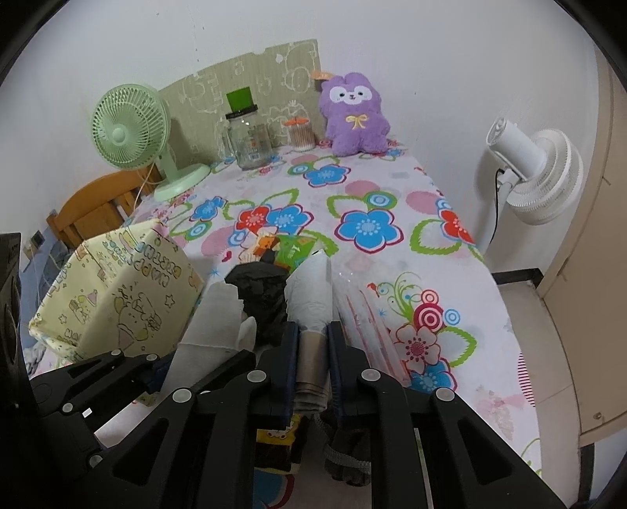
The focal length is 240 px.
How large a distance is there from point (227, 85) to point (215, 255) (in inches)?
19.31

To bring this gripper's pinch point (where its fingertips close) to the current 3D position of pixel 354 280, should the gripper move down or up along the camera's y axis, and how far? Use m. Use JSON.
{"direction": "up", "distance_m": 0.025}

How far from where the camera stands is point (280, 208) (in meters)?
0.350

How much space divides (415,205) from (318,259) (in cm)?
21.6

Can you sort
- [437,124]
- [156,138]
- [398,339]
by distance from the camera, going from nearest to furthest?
[398,339] < [156,138] < [437,124]

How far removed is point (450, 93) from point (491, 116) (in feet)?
0.505

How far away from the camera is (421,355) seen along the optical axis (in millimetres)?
166

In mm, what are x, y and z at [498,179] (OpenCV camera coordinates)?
(478, -227, 448)

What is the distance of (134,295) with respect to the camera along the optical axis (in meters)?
0.159

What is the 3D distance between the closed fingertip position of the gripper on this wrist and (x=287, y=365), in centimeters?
4.4

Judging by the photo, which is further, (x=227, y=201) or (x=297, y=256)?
(x=227, y=201)

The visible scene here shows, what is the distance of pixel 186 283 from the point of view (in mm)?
230

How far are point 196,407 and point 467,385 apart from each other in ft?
0.585

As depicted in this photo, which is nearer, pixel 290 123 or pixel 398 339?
pixel 398 339

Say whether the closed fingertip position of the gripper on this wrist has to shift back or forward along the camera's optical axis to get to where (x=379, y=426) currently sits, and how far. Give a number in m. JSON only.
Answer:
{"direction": "back", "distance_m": 0.073}

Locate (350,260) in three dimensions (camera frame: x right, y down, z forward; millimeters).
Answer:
(41, -9, 251)

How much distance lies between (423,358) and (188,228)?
1.274ft

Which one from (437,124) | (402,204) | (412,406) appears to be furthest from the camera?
(437,124)

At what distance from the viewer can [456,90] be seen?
419 millimetres

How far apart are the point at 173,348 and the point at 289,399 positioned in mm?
185

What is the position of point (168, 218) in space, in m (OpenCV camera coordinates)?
(-0.291, -0.102, 0.424)

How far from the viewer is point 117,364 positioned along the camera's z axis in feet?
0.325

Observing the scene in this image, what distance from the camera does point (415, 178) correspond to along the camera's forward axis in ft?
1.165

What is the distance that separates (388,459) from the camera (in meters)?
0.042

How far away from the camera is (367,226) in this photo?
11.20 inches

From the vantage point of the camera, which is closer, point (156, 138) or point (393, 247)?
point (393, 247)

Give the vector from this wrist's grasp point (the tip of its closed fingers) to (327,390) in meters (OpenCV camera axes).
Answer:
(0.006, 0.020, -0.027)
